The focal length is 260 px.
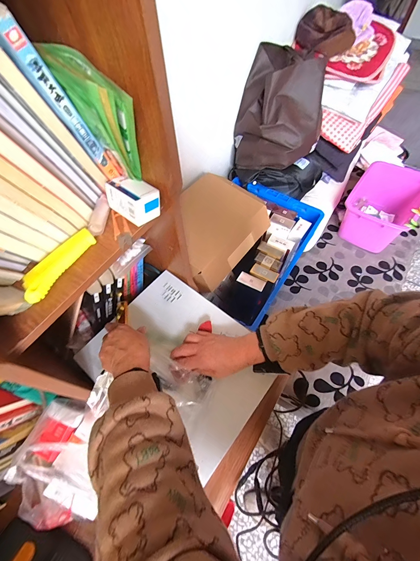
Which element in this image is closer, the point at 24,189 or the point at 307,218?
the point at 24,189

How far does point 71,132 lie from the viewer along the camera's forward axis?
32.9 cm

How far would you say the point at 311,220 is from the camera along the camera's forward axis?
97.9 cm

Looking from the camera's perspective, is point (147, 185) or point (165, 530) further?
point (147, 185)

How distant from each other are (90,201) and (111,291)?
214 mm

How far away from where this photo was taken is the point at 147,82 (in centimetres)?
27.6

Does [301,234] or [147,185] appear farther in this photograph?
[301,234]

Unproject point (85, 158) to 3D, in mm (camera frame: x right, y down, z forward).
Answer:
(-176, -172, 363)

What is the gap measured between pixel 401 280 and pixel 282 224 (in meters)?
0.607

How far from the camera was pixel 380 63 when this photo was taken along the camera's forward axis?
3.400 ft

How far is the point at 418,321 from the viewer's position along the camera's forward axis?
0.976ft

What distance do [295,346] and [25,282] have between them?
0.404 meters

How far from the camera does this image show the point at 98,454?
1.006 feet

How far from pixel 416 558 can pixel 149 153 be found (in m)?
0.463

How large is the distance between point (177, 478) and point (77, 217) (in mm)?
377

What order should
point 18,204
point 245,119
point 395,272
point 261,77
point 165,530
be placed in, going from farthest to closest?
point 395,272
point 245,119
point 261,77
point 18,204
point 165,530

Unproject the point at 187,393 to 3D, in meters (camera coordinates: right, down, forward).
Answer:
(-0.041, 0.211, 0.482)

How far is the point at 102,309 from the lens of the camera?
1.878ft

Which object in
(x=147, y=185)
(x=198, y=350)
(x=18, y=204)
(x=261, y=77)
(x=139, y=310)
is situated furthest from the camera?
(x=261, y=77)

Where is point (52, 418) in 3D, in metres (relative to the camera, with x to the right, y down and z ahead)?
(-0.294, 0.256, 0.479)

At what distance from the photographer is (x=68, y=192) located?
1.207 ft

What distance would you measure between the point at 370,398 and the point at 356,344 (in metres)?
0.085

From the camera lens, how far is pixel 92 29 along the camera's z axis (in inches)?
10.38
